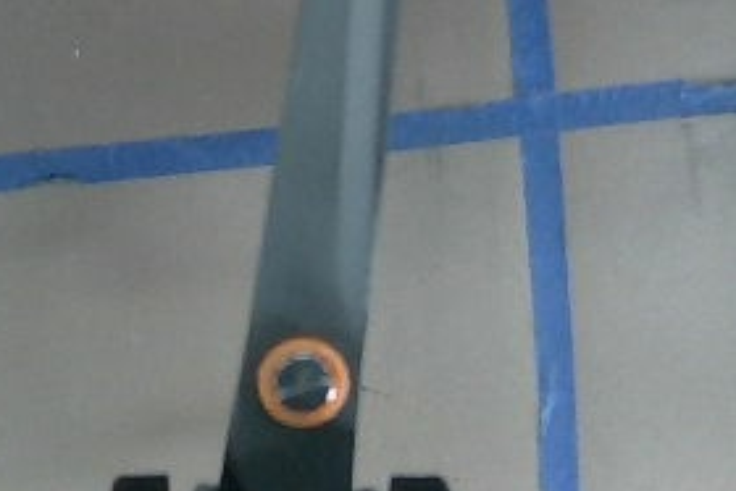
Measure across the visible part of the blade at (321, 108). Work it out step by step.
Physical size ≈ 1.2 cm
Endpoints: (285, 105), (387, 115)
Size in pixels = sqrt((387 - 285)^2 + (115 - 105)^2) = 102 px
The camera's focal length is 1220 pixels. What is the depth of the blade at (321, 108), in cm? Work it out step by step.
Depth = focal length * physical size / size in pixels = 1220 * 1.2 / 102 = 14.4 cm
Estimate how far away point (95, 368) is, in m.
0.328
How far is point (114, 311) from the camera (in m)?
0.325
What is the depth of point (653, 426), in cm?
32.4
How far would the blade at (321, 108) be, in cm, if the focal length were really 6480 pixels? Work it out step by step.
Depth = focal length * physical size / size in pixels = 6480 * 1.2 / 102 = 76.2 cm
